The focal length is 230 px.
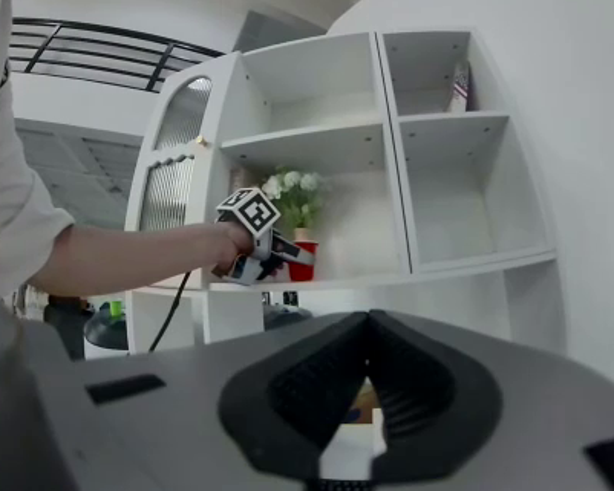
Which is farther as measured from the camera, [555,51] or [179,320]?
[179,320]

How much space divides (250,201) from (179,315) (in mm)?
553

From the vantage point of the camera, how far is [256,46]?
8.939ft

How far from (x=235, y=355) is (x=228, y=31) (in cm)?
398.6

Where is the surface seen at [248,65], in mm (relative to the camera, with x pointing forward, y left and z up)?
(580, 210, 528)

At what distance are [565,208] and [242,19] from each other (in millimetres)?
4385

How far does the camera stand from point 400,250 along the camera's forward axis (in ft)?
1.23

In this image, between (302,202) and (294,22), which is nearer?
(302,202)

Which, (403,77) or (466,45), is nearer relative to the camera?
(466,45)

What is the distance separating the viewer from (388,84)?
1.320 ft

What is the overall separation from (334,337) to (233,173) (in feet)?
1.81

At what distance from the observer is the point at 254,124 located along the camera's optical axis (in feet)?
2.18

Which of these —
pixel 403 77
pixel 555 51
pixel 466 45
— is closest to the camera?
pixel 555 51

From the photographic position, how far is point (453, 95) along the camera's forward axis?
0.42 m

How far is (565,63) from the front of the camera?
0.606ft

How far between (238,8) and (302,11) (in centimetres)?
104.0

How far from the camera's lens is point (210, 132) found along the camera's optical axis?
1.687 ft

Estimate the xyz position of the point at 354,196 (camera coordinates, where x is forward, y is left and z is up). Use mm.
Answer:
(643, -133, 139)

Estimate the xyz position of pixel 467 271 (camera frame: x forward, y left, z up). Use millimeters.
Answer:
(328, -260, -56)

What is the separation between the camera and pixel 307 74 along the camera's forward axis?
1.991 ft

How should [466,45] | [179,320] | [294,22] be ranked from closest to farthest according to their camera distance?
[466,45], [179,320], [294,22]

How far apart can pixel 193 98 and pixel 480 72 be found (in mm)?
801

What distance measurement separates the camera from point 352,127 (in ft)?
1.39
